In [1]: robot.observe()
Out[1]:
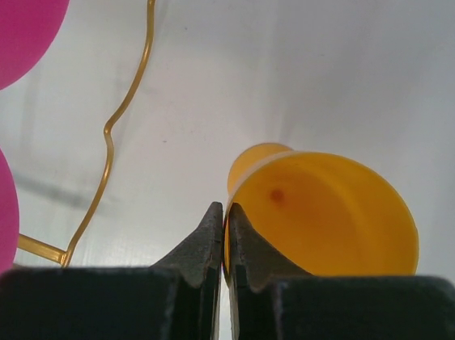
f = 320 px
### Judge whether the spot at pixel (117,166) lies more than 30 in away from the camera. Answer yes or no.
no

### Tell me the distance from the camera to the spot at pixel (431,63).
Relative to the camera, the spot at pixel (431,63) sits at a depth of 11.1 in.

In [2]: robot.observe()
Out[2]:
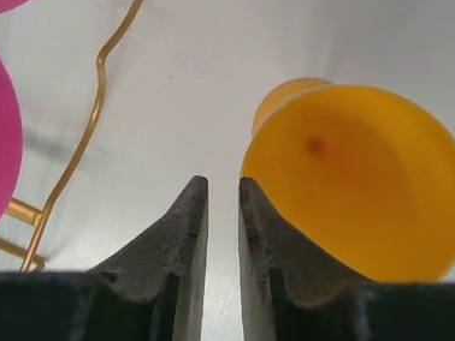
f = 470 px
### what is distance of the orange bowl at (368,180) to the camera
The distance between the camera and the orange bowl at (368,180) comes out to 8.2 in.

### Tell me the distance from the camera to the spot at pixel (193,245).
From the look of it, the spot at pixel (193,245) is 3.7 in from the camera.

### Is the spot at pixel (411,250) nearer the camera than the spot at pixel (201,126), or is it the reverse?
In this photo, of the spot at pixel (411,250) and the spot at pixel (201,126), the one closer to the camera is the spot at pixel (411,250).

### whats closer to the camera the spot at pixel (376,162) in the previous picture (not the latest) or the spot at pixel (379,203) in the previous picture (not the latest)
Of the spot at pixel (376,162) in the previous picture (not the latest) and the spot at pixel (379,203) in the previous picture (not the latest), the shallower in depth is the spot at pixel (379,203) in the previous picture (not the latest).

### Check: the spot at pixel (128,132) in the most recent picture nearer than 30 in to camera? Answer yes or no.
yes

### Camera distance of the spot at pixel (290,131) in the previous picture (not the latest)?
The spot at pixel (290,131) in the previous picture (not the latest) sits 11.4 in from the camera.

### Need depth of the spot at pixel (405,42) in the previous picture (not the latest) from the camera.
From the look of it, the spot at pixel (405,42) in the previous picture (not the latest) is 11.0 in from the camera.

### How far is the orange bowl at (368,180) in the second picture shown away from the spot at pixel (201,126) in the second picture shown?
As the crow flies, the orange bowl at (368,180) in the second picture shown to the spot at pixel (201,126) in the second picture shown is 6.0 in.

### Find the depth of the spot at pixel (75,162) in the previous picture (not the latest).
From the look of it, the spot at pixel (75,162) in the previous picture (not the latest) is 11.5 in from the camera.

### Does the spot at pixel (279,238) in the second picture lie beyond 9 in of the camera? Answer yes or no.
no

